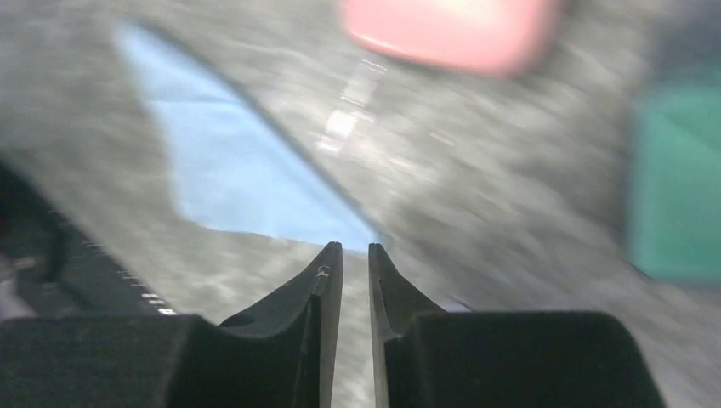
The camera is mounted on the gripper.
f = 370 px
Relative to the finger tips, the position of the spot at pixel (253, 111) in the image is higher.
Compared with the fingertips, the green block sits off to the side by 11 cm to the right.
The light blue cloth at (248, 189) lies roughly 9 cm from the fingertips.
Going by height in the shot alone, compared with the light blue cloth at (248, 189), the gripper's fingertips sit lower.
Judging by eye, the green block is 12 cm from the camera.
